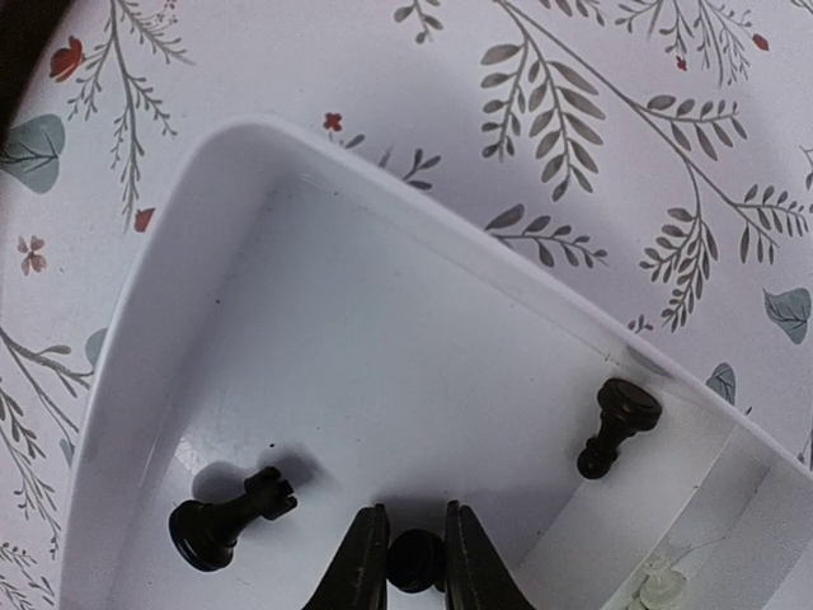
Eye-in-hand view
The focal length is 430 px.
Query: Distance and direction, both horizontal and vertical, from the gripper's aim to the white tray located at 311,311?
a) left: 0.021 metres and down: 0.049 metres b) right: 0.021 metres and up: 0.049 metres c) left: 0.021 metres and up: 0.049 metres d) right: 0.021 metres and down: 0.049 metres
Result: c)
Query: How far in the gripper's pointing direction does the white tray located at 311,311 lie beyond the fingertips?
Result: 0.015 metres
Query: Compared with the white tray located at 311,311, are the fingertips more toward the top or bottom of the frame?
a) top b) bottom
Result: b)
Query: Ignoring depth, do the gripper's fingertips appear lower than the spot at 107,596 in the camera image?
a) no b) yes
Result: a)
